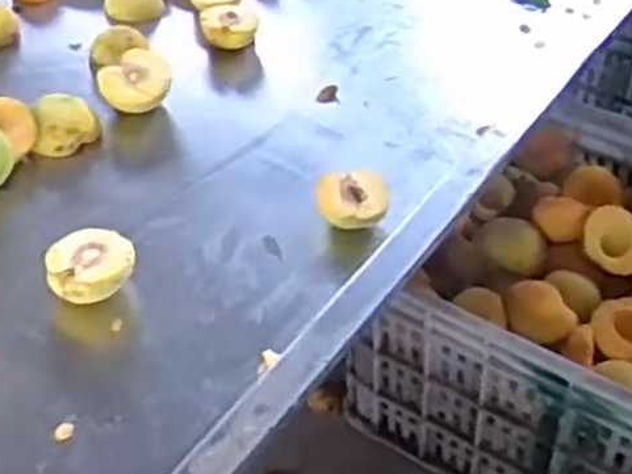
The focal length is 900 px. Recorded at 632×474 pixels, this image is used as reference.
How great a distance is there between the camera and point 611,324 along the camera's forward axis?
0.84 metres

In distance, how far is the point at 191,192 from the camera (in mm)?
749

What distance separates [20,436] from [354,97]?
1.373ft

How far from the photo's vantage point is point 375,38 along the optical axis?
88.3 cm

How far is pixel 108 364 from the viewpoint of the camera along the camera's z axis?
25.05 inches

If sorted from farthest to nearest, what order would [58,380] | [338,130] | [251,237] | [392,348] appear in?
1. [392,348]
2. [338,130]
3. [251,237]
4. [58,380]

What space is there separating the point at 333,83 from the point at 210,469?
428 millimetres

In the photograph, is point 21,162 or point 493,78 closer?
point 21,162

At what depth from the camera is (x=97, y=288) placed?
0.63m

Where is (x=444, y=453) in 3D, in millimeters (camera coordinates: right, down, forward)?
(135, 228, 966)

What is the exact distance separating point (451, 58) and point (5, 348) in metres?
0.50

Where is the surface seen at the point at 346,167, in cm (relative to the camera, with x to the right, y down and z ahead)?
(2.5, -5.9, 76.6)

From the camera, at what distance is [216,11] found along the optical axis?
0.87m

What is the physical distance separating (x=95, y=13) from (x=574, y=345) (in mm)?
566

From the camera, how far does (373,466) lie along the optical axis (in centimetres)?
99.8

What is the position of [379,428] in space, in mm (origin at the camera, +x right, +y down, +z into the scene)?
(70, 212, 1014)

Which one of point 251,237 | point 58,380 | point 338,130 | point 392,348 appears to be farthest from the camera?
point 392,348

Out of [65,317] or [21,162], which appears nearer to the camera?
[65,317]

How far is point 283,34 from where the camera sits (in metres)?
0.90

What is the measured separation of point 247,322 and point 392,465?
0.41 meters

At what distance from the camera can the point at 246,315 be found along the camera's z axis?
0.66m

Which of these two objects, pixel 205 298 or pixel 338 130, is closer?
pixel 205 298

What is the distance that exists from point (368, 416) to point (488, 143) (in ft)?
1.29
